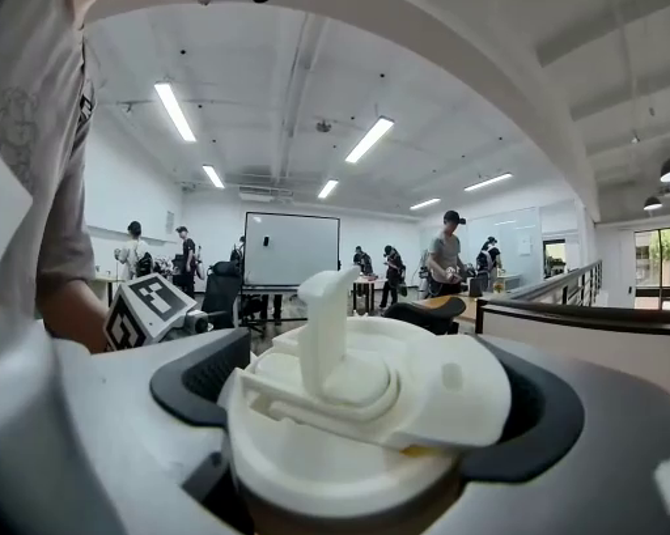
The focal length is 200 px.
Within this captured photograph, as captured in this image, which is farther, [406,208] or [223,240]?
[406,208]

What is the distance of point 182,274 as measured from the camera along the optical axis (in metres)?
4.104

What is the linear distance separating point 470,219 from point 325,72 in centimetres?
535.5

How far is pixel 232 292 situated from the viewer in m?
2.009

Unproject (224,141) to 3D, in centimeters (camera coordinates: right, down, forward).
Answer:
(-235.4, -249.8, 334.7)

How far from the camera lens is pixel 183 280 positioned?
4.128 m

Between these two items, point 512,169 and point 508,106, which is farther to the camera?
point 512,169

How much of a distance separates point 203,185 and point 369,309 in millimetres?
5572

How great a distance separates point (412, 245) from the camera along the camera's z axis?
6051mm

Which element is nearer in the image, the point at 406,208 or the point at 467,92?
the point at 467,92

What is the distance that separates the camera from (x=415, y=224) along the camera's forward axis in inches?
236.73

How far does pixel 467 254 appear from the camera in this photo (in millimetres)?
5036

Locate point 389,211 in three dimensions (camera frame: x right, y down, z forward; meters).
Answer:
(1.715, -1.776, 5.919)

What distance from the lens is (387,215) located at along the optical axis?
5925 mm

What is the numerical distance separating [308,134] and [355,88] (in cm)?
140.2

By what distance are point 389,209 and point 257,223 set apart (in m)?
4.634

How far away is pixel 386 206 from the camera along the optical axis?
19.343 ft

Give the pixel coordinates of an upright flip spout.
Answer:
(325, 326)
